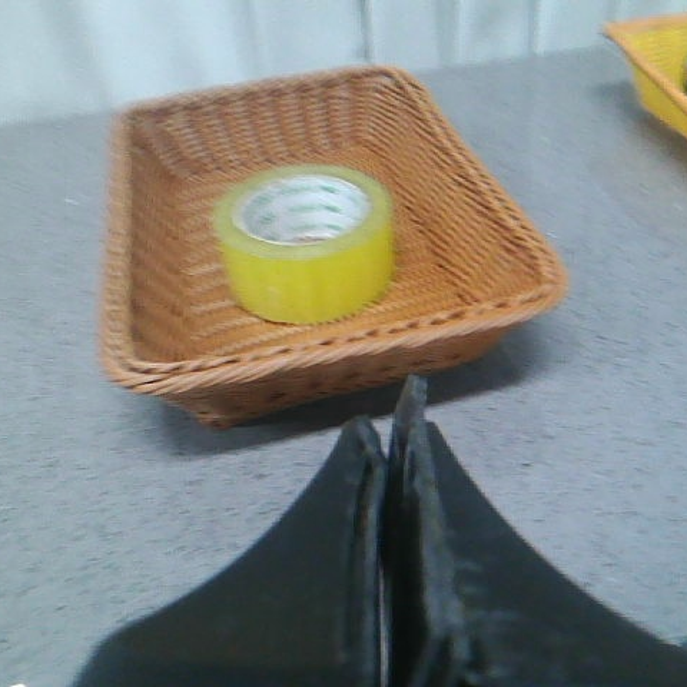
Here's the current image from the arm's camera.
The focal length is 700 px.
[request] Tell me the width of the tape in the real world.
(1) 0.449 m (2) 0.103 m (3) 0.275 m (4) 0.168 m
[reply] (2) 0.103 m
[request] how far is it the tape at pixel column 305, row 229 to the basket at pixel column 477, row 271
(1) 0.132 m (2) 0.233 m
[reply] (1) 0.132 m
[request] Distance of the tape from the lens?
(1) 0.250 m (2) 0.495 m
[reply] (2) 0.495 m
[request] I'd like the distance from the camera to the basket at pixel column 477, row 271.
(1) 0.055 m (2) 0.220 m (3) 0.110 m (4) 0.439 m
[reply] (4) 0.439 m
